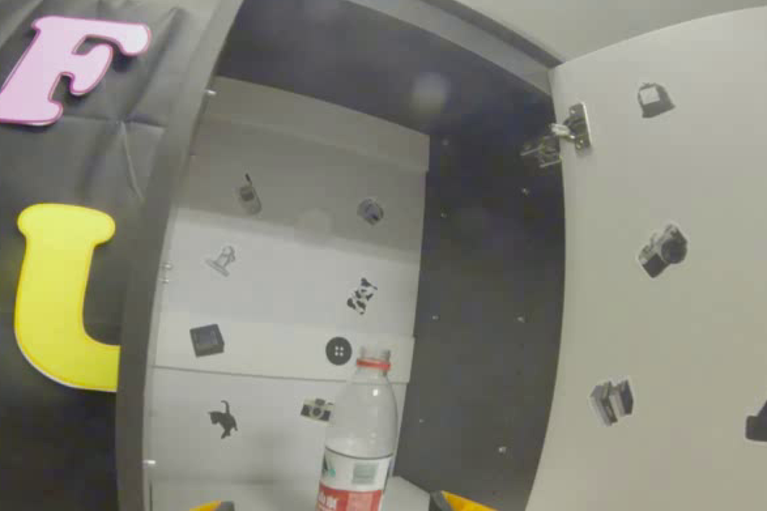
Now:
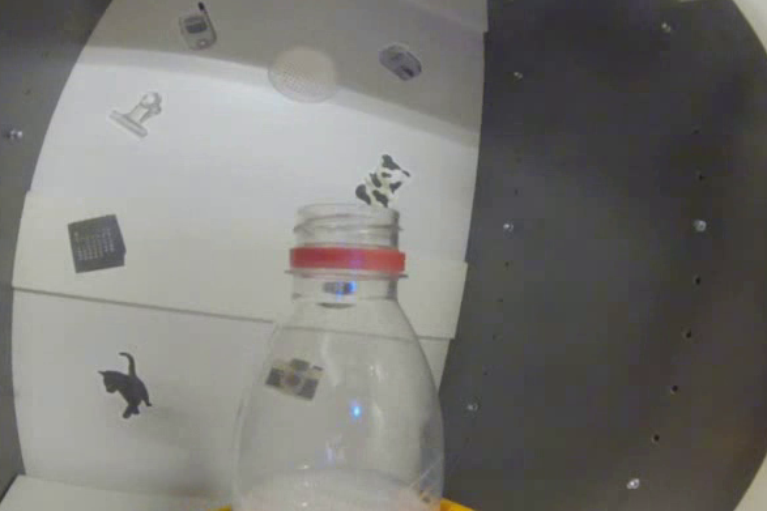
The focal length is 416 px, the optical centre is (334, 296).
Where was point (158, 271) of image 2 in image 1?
[243, 354]
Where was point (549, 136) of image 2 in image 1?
[458, 263]
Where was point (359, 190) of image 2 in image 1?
[349, 301]
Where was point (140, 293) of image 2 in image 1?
[233, 367]
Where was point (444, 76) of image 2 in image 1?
[398, 215]
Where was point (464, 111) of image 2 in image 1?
[410, 239]
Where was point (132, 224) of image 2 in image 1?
[226, 328]
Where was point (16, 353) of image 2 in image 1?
[154, 404]
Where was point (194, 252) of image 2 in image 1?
[262, 342]
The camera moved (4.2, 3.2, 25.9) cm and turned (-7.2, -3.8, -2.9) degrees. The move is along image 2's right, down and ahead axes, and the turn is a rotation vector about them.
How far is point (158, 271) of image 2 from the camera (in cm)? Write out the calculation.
In image 1: (243, 354)
Lens distortion: too large to triangulate
Depth by eye ≈ 28.3 cm
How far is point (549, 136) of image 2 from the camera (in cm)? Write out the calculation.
In image 1: (458, 263)
Lens distortion: too large to triangulate
Depth by eye ≈ 27.6 cm
